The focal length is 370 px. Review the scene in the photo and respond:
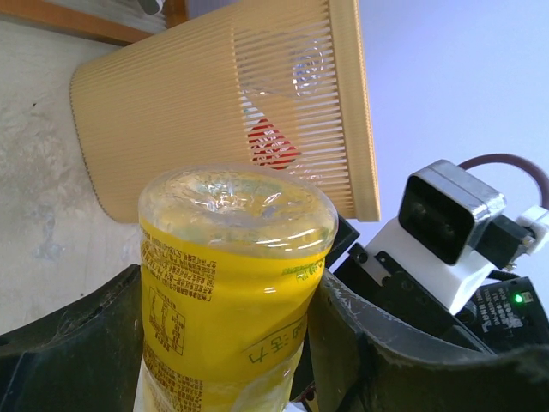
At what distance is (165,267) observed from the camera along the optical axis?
0.106 m

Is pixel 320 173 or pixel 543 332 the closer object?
pixel 543 332

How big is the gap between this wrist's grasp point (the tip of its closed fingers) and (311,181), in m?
0.194

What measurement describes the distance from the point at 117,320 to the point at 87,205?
0.337 metres

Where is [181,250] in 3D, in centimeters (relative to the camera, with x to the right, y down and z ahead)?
(-2.6, 1.2, 10.2)

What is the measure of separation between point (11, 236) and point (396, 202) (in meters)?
0.562

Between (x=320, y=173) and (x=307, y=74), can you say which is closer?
(x=307, y=74)

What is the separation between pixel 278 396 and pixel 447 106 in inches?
23.00

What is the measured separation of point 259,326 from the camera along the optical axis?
0.361ft

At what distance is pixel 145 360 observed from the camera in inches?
4.86

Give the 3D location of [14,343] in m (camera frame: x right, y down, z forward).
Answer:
(-0.050, 0.027, 0.067)

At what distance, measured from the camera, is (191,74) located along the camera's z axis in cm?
33.2

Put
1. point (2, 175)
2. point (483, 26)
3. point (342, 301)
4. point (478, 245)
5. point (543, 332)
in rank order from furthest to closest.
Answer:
1. point (483, 26)
2. point (2, 175)
3. point (543, 332)
4. point (478, 245)
5. point (342, 301)

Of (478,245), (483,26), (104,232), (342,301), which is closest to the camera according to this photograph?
(342,301)

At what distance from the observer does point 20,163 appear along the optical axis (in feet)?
1.045

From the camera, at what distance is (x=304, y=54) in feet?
0.979

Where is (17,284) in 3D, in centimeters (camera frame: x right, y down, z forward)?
(-22.5, 6.9, 30.5)

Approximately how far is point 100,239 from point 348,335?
15.11 inches

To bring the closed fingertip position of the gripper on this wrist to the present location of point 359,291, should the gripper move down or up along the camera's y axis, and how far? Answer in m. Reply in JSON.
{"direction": "down", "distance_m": 0.024}

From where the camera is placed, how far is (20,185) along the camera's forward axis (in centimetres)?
31.6

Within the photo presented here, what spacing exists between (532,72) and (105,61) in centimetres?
58.6

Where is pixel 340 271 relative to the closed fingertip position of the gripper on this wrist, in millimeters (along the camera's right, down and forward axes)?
(59, 16, 86)

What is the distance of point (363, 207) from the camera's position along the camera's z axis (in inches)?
12.90

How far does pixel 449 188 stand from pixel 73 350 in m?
0.178

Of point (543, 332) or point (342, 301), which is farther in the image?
point (543, 332)

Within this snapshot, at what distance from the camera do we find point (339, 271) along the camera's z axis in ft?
0.770

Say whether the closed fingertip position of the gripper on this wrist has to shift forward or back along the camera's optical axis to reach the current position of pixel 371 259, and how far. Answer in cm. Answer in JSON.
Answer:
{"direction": "forward", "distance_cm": 7.5}
